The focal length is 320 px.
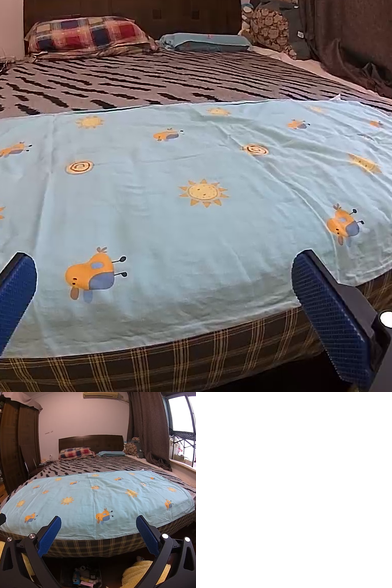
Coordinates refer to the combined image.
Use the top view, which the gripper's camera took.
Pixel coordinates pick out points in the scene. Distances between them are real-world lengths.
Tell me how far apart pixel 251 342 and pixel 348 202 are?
0.223m

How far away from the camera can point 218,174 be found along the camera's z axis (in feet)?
1.507

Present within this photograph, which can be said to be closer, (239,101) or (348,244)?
(348,244)

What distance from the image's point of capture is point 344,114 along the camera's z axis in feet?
2.586

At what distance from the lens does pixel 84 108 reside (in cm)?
73.9

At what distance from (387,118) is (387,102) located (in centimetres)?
27.6

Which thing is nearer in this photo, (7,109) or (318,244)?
(318,244)

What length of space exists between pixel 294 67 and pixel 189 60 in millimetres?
560

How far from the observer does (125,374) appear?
0.274m

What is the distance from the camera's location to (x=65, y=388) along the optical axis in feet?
0.862

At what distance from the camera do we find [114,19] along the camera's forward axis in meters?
1.506

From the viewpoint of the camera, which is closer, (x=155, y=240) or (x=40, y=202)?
(x=155, y=240)

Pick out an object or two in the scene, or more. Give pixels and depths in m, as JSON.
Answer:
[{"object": "light blue sheet", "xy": [166, 205], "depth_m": 0.383}]

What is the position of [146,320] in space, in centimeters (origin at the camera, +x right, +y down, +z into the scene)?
(-4.2, 11.4, 27.0)

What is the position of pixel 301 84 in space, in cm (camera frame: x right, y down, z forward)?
(40.8, -41.2, 109.9)

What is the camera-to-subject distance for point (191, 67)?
1239 millimetres

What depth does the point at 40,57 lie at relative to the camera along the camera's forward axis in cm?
138.2

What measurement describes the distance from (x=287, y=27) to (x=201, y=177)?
1.716 metres
